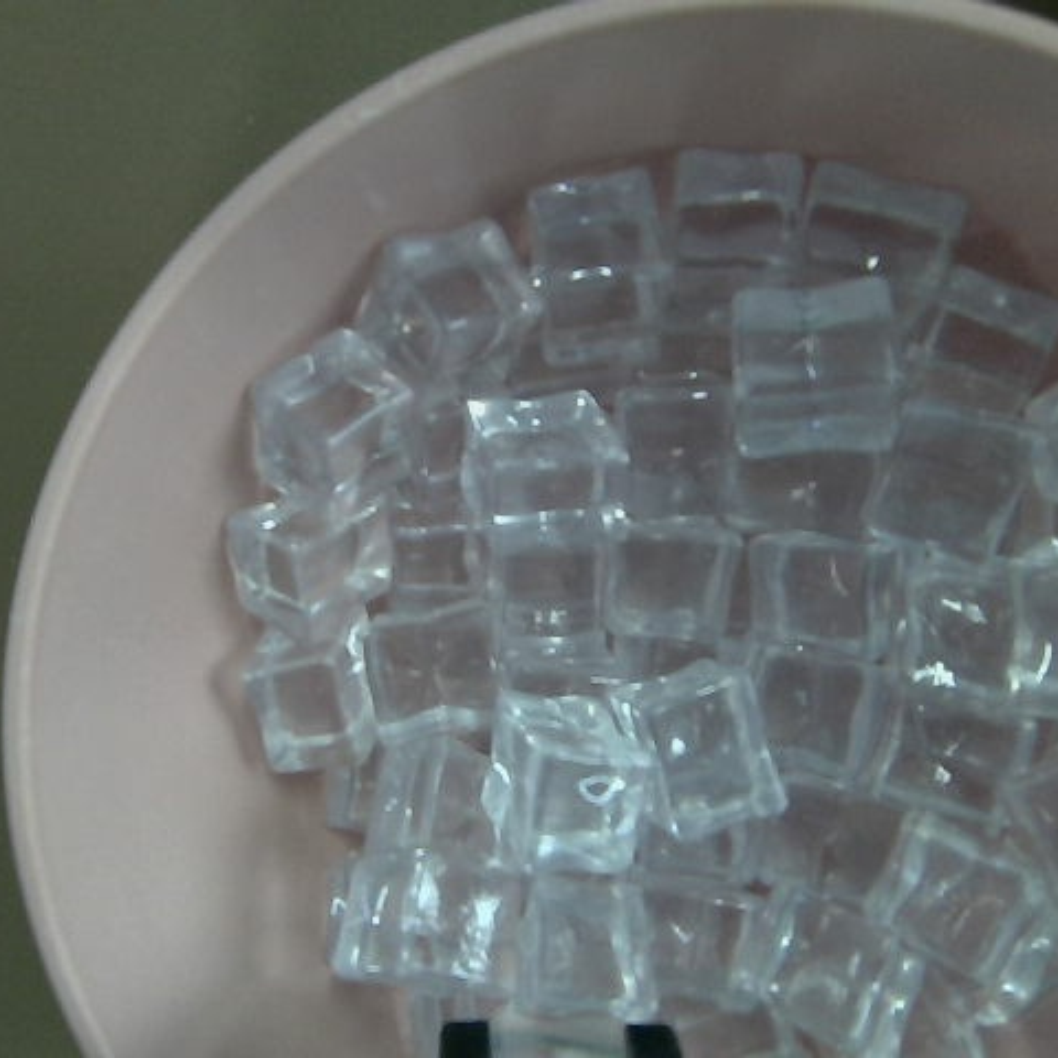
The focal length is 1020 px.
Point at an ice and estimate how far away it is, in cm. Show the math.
Position in the image: (307, 693)
Endpoints: (301, 641), (314, 768)
Size in pixels = √((314 - 301)² + (768 - 641)²) = 128 px
Actual size ≈ 2.4 cm
Depth = focal length · actual size / size in pixels = 1020 · 2.4 / 128 = 19.1 cm
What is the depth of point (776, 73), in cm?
13.8
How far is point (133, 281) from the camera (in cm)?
23.5
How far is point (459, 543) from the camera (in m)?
0.184
